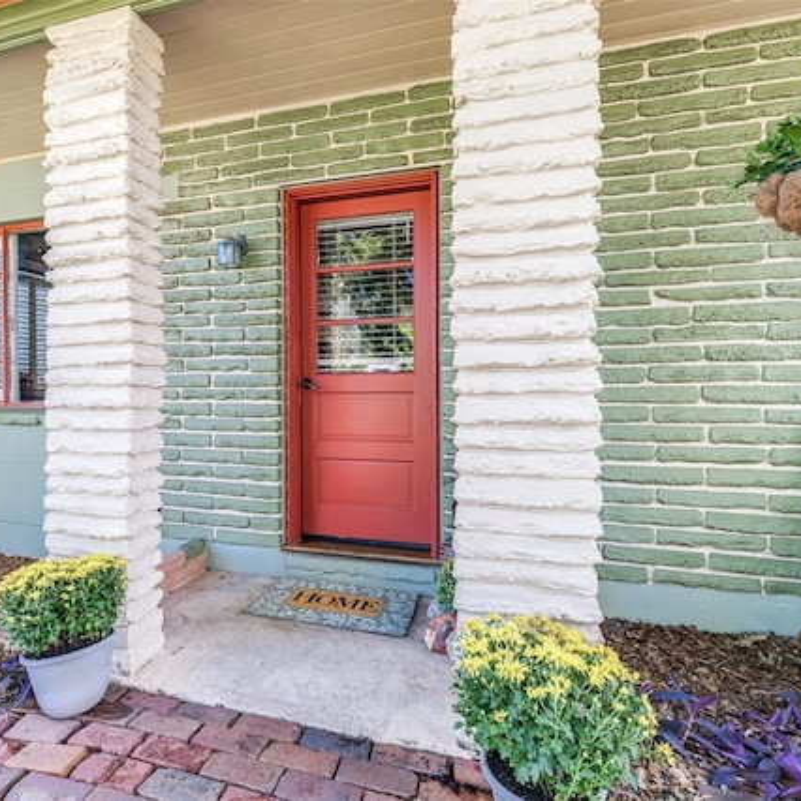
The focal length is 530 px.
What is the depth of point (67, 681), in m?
1.794
